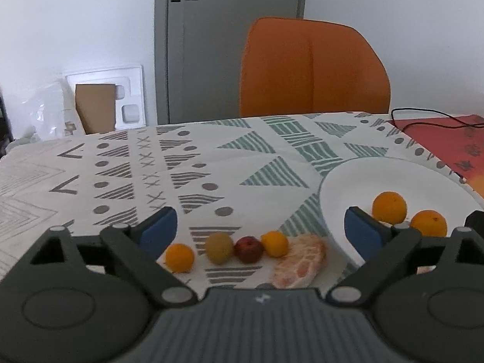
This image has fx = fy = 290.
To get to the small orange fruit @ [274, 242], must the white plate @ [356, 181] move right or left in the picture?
left
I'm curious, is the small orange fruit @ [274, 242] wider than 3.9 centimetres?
no
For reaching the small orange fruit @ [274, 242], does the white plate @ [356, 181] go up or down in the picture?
down
